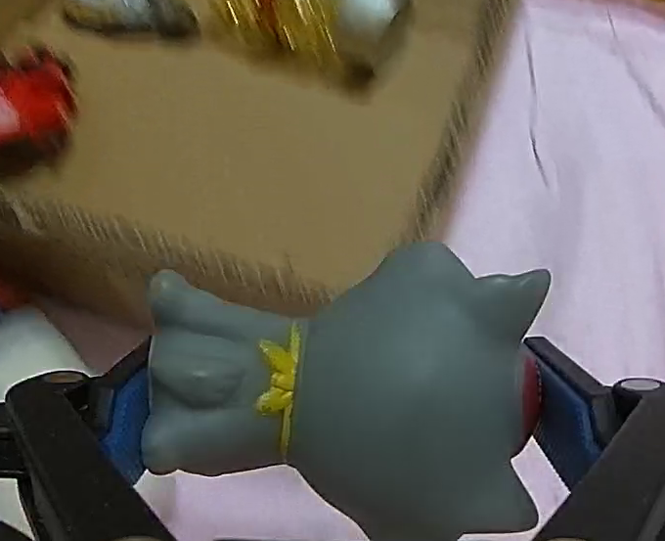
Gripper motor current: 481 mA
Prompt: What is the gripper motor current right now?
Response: The gripper motor current is 481 mA.

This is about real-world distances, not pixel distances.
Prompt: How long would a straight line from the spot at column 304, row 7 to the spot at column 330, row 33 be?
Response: 0.017 metres.

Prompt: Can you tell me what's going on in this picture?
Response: A gripper with blue pads holds a grey cat-like figure with a yellow bow at its neck, above a pink cloth and a cardboard box with blurry items on it.

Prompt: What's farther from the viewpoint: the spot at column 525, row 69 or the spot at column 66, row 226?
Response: The spot at column 525, row 69.

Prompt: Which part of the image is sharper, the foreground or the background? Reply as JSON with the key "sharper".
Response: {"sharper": "foreground"}

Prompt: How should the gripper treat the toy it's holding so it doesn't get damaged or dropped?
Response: Hold it firmly without squashing it.

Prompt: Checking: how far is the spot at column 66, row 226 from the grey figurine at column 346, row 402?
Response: 0.140 metres.

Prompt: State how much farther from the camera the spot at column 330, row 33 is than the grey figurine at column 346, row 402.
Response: 0.200 metres.

